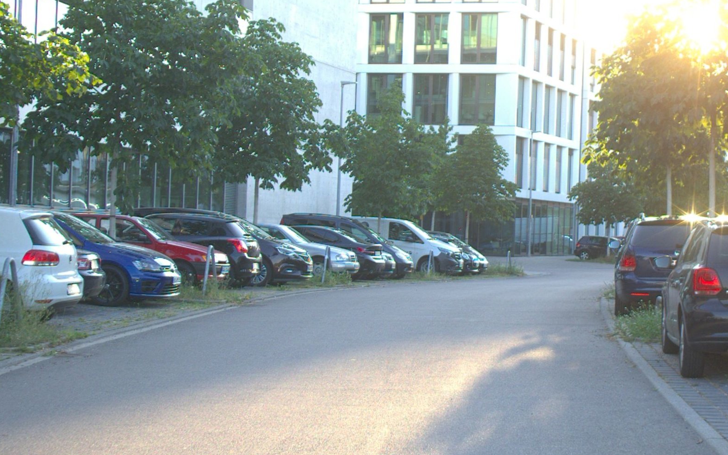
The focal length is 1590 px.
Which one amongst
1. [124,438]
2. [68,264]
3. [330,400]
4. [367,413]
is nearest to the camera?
[124,438]

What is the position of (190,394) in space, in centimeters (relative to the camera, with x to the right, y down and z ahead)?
(-141, 134, 1288)

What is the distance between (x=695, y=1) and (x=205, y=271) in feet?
36.7

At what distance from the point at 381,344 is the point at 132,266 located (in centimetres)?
752

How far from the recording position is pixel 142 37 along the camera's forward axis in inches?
1049

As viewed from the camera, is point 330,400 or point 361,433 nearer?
point 361,433

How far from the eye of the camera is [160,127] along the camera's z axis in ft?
89.0

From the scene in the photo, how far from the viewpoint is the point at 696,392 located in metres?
13.0

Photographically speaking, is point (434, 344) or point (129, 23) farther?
point (129, 23)

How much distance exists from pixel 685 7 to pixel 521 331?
176 inches

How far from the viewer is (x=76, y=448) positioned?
9817mm

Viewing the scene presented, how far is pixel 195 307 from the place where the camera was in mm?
24013

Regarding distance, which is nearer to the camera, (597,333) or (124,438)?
(124,438)

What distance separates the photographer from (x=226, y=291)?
26727 millimetres

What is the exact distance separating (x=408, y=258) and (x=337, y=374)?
32.3 meters

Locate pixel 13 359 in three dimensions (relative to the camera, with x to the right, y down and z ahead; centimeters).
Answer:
(-339, 127, 1533)

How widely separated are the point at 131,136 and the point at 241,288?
10.6 ft

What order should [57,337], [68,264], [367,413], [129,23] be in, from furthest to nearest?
[129,23] > [68,264] > [57,337] > [367,413]

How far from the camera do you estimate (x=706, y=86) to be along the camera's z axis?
1830 centimetres

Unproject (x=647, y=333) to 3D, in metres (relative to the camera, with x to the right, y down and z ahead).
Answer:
(3.28, 1.21, 18.34)

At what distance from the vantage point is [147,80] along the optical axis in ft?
84.7

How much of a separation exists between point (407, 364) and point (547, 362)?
4.66 ft

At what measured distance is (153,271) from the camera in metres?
24.3
